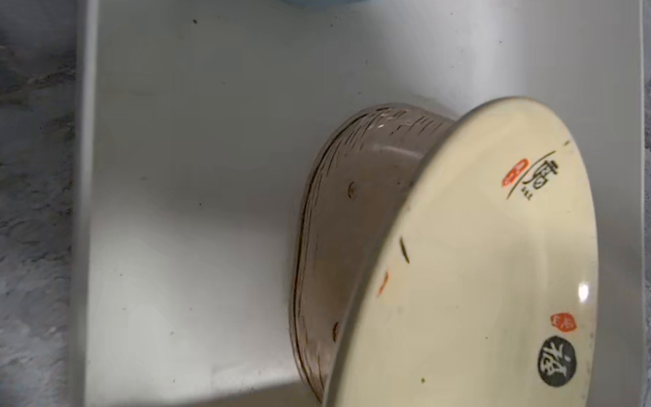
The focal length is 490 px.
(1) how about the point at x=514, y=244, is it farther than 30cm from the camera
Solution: no
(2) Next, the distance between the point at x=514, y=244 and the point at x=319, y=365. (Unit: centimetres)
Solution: 9.9cm
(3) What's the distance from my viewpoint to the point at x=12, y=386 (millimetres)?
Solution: 167mm
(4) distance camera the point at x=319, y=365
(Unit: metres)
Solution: 0.217m
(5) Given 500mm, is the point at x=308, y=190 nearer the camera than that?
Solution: yes
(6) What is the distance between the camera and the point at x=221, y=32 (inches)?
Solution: 8.0in
